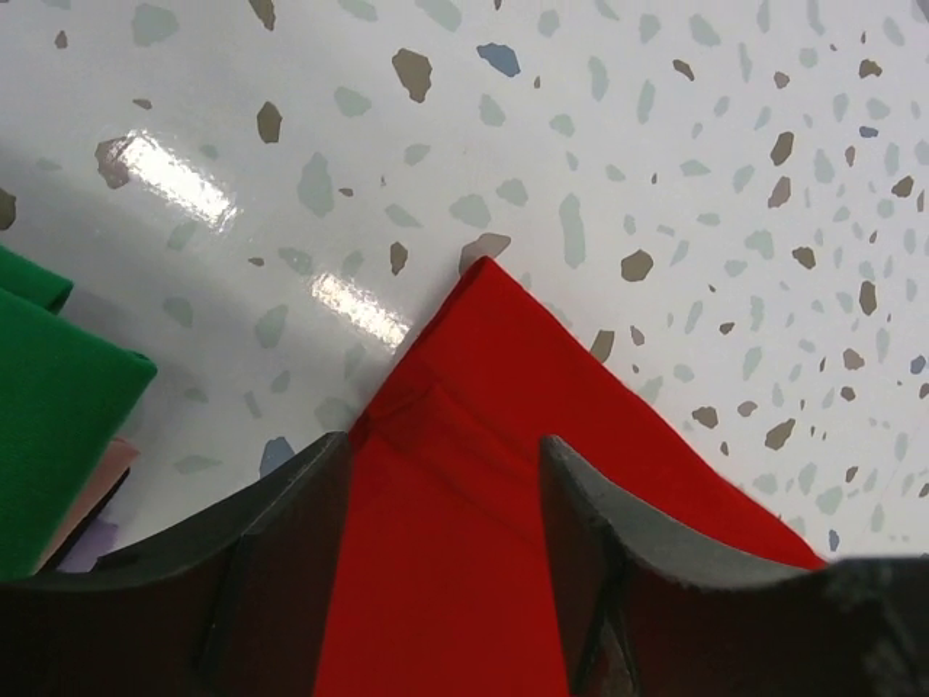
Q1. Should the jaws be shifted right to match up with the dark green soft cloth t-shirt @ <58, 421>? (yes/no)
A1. No

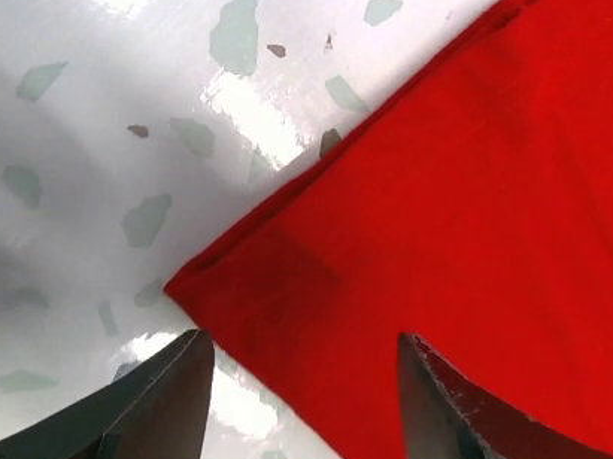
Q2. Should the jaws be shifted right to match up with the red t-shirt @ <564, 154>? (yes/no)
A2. Yes

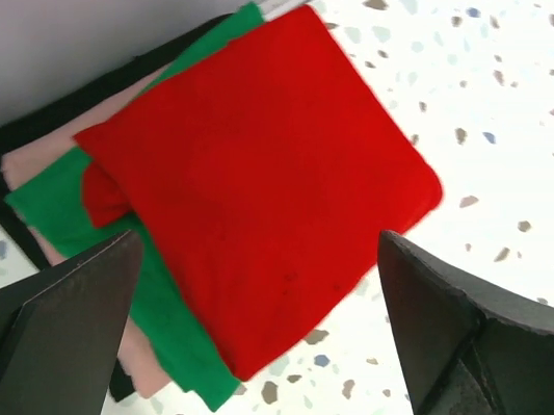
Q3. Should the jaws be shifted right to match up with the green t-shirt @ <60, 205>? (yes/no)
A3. No

